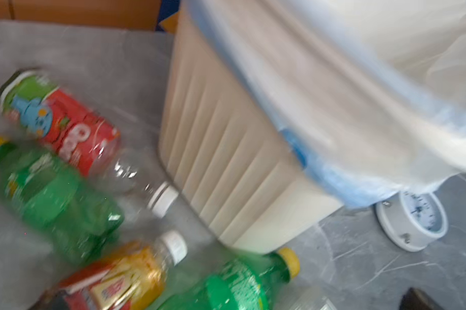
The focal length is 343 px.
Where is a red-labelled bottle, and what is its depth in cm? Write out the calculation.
Location: (63, 127)
Edges: (6, 81), (111, 159)
Size in pixels = sqrt((111 - 6)^2 + (159 - 81)^2) = 131 px
True size ≈ 13.1 cm
Distance from the camera = focal length * true size / size in pixels = 343 * 13.1 / 131 = 34.3 cm
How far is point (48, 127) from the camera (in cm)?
34.9
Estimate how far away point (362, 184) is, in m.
0.208
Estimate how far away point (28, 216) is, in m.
0.311
